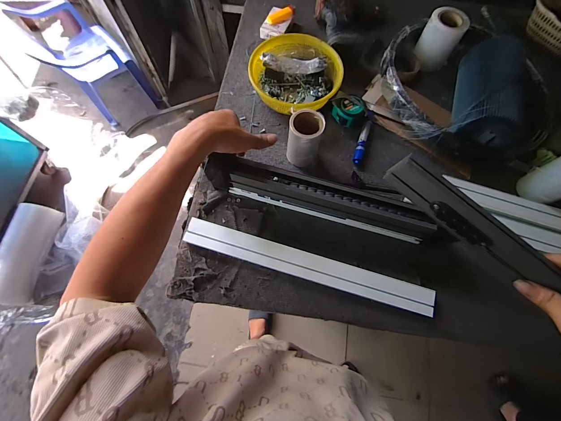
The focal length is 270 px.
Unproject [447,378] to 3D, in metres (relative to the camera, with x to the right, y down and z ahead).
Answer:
(0.837, 0.841, 1.369)

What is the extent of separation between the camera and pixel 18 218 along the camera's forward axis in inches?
64.38

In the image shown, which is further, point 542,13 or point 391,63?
point 542,13

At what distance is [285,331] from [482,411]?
0.999 m

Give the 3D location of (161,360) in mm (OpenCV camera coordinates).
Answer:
(-120, 151, 274)

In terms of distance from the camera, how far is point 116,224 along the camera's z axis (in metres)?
0.305

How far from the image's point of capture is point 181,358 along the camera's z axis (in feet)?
4.817

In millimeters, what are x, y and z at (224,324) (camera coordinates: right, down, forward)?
(-313, 636, 1529)

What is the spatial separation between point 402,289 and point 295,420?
31.2 centimetres

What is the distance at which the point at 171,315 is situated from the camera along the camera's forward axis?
5.095 ft

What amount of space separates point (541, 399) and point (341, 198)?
1.539m

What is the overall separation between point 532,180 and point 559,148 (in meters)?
0.098

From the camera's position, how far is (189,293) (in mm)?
485

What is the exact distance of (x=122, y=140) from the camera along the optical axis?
205.3cm

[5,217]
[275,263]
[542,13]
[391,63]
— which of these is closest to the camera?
[275,263]

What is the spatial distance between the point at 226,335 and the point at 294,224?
4.038 ft

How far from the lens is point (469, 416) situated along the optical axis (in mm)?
1299

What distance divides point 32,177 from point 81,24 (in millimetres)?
1126

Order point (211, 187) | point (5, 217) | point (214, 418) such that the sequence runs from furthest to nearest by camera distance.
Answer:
point (5, 217), point (211, 187), point (214, 418)

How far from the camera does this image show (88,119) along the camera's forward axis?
223.5 cm

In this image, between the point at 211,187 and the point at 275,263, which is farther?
the point at 211,187

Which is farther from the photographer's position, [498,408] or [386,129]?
[498,408]

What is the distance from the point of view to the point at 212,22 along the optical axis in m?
1.728
